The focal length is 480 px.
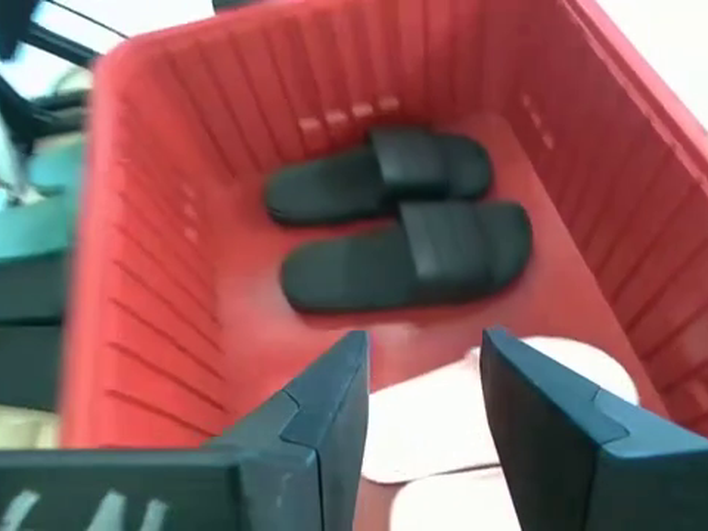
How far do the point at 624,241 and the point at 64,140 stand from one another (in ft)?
2.437

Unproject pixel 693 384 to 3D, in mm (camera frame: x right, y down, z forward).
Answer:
(273, 96, 365)

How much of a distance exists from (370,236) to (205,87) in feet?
0.757

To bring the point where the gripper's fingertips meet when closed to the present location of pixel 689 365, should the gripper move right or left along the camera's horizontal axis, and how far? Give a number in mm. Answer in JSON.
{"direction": "right", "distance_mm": 252}

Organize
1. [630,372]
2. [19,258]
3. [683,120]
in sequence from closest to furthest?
[683,120] < [630,372] < [19,258]

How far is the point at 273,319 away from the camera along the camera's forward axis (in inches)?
20.26

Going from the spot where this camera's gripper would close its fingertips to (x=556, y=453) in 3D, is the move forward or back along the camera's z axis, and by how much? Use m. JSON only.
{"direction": "back", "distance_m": 0.041}

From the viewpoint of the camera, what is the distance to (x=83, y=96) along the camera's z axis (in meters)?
0.733

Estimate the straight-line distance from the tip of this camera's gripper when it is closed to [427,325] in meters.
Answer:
0.381

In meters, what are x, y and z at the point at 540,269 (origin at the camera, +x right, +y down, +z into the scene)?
(0.197, 0.004, 0.494)

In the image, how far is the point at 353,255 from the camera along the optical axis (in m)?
0.507

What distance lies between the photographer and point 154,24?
82.5cm

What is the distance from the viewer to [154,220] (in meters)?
0.423

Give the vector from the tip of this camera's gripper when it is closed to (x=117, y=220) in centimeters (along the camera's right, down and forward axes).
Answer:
(-19.0, -5.2, 25.1)

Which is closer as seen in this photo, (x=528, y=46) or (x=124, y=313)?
(x=124, y=313)

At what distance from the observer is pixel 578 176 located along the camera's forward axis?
46.4 cm

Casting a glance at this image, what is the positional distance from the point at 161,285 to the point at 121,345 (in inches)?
3.50

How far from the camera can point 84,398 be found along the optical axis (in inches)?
11.21

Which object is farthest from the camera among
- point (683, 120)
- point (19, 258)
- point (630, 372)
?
point (19, 258)

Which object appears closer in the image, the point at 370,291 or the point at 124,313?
the point at 124,313

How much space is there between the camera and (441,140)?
0.549 m

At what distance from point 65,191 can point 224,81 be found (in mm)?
270

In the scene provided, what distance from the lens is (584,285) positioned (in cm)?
47.7

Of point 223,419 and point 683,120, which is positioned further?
point 223,419

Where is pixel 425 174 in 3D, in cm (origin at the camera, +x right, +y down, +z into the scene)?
(7.8, -9.8, 51.4)

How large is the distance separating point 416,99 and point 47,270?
1.529 ft

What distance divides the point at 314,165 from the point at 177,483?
1.839 feet
